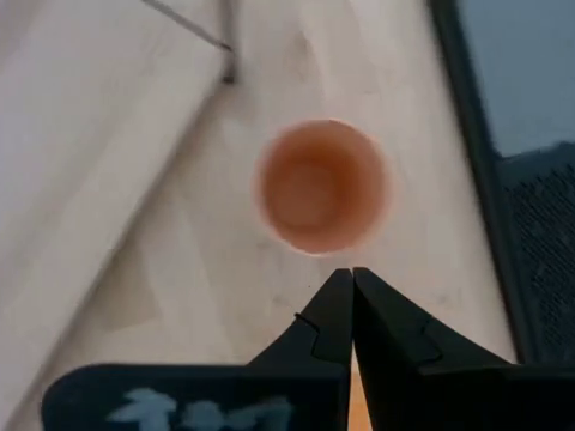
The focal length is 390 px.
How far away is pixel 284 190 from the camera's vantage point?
1.092 feet

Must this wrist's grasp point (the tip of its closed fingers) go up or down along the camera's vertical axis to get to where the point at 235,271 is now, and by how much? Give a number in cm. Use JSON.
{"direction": "down", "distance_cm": 2.9}

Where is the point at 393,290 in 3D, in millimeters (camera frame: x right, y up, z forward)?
(24, -17, 87)

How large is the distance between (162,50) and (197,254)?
160 millimetres

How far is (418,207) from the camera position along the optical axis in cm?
34.1

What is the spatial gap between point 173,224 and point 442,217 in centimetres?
23.6

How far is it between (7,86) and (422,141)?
0.321m

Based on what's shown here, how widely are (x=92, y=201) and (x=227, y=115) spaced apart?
125mm

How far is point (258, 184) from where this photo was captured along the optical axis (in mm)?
332

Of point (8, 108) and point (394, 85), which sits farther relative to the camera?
point (394, 85)

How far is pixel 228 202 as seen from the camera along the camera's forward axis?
0.334 metres

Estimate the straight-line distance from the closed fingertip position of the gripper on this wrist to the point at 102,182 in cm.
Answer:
23.7

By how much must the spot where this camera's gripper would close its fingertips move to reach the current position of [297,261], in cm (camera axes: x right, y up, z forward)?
(-0.8, -2.1, 23.0)

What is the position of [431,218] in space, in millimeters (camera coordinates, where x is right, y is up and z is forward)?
(130, -3, 341)

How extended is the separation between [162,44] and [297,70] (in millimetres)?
110

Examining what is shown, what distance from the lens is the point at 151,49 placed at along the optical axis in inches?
11.29

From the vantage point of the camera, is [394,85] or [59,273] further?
[394,85]

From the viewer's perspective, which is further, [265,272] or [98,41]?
[265,272]

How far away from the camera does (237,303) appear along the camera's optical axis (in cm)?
33.7

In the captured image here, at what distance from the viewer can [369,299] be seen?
0.267ft

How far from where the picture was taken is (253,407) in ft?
0.116

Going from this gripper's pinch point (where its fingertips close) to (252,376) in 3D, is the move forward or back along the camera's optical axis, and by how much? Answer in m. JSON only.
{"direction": "back", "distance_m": 0.074}

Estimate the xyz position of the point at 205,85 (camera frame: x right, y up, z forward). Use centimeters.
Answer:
(-6.0, 9.5, 28.9)

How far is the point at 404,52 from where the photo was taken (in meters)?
0.337

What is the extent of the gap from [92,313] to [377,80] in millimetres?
313
